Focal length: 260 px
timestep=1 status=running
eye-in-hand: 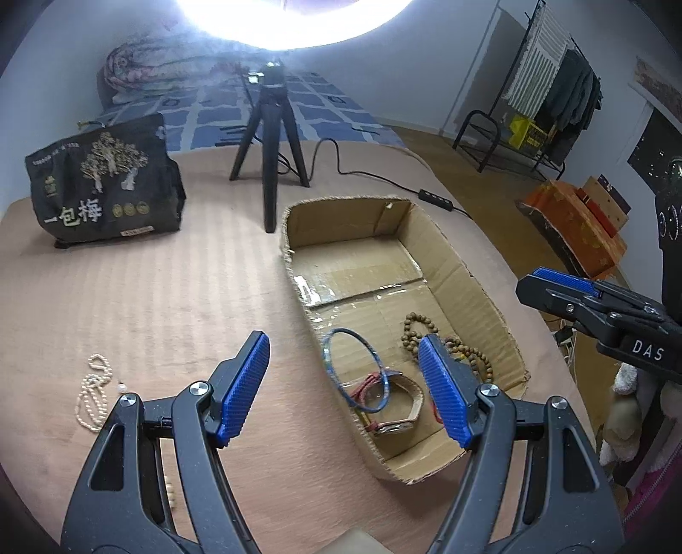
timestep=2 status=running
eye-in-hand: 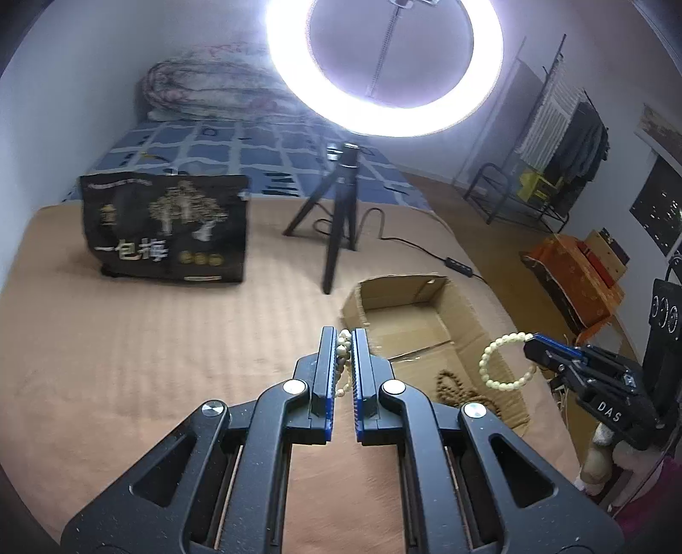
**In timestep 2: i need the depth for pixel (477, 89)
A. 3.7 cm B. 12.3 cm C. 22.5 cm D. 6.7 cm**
C

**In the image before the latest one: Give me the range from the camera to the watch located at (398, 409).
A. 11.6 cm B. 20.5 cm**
B

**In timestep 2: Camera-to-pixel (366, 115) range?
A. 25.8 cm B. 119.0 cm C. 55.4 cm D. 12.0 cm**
A

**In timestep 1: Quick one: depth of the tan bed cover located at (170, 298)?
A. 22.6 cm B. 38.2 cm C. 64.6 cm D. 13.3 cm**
A

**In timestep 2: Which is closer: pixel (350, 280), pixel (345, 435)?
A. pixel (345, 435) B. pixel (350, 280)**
A

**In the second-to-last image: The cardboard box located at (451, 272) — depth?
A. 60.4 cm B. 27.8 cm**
B

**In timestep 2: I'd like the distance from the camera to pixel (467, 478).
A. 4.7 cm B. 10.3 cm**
A

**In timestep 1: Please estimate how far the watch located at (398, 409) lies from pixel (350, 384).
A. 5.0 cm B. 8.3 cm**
A

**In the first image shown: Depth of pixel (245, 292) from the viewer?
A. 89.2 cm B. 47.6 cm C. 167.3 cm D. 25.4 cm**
D

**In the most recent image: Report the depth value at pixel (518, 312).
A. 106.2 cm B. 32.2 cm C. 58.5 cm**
A

